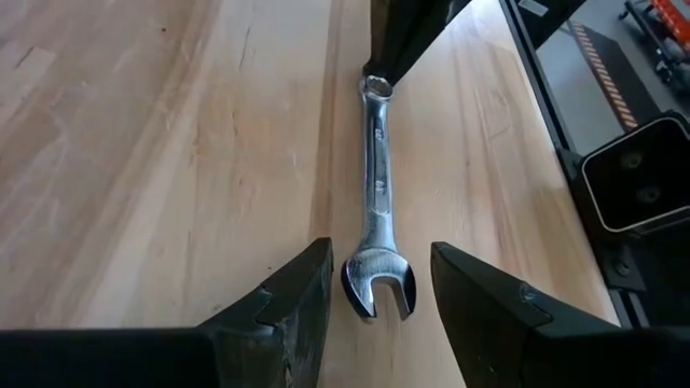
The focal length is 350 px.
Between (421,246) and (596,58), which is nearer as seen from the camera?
(421,246)

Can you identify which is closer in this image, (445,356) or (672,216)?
(445,356)

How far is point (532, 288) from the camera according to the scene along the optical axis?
0.072m

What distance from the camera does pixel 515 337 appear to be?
61mm

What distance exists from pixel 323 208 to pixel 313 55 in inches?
3.21

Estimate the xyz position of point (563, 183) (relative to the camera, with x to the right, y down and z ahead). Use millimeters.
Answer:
(124, -8, 200)

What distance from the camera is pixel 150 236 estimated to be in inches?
4.08

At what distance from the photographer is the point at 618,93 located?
6.291 ft

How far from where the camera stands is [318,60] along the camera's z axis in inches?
6.56

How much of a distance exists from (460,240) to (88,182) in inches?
5.38

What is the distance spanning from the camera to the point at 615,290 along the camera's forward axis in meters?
0.173

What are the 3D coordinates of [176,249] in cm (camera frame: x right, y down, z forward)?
(-5.2, 1.5, 10.5)

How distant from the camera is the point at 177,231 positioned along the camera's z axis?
0.352 feet

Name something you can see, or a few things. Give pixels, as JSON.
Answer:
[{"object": "wrench", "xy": [376, 194]}]

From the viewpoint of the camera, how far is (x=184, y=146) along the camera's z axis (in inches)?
4.77

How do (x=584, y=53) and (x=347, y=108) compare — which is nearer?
(x=347, y=108)

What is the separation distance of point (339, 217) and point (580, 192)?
0.493 feet

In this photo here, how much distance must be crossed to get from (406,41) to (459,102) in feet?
0.213
